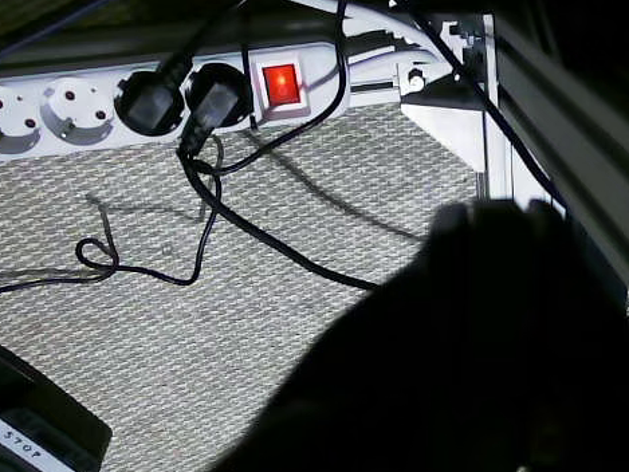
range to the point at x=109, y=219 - 26.5 in
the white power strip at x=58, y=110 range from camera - 21.6 in
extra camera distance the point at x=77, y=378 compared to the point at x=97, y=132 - 7.4 in
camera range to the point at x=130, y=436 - 30.0 in
